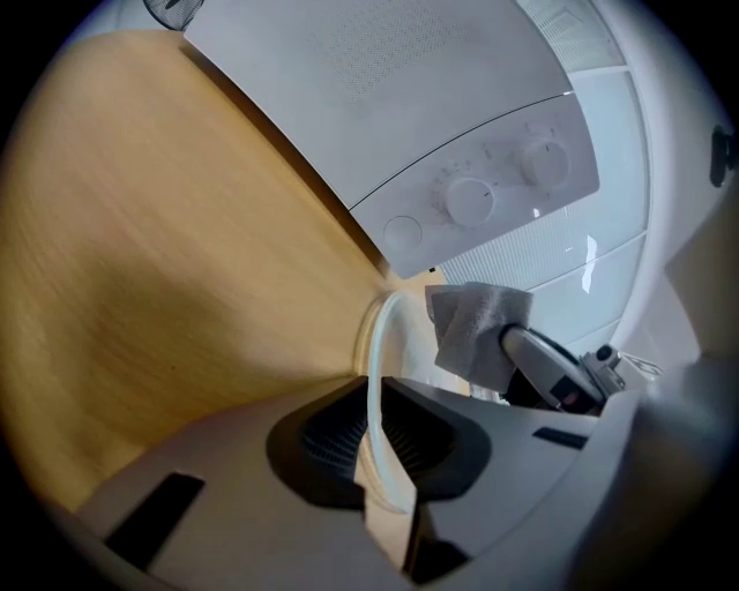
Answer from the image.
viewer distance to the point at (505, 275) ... 90.8cm
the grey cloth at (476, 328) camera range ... 13.9cm
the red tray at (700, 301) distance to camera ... no red tray in view
